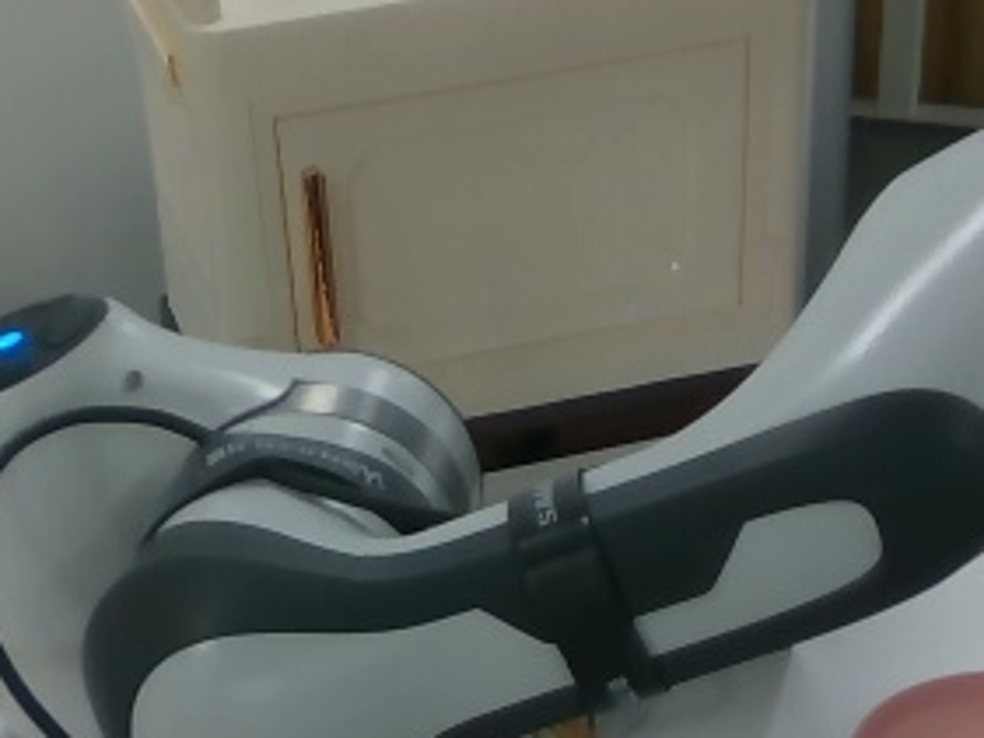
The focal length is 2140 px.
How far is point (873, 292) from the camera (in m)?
0.556
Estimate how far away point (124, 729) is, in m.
0.590
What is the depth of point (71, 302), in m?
0.669
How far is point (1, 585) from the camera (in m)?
0.669
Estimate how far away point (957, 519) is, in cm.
54.5
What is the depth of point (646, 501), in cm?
54.5
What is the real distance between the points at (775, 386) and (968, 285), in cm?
5.4
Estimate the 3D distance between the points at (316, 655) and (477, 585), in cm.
4.7
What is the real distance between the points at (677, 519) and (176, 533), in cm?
14.2
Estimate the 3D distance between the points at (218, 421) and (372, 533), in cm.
8.5
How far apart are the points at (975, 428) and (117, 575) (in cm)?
26.7
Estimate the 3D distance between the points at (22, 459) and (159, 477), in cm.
4.4
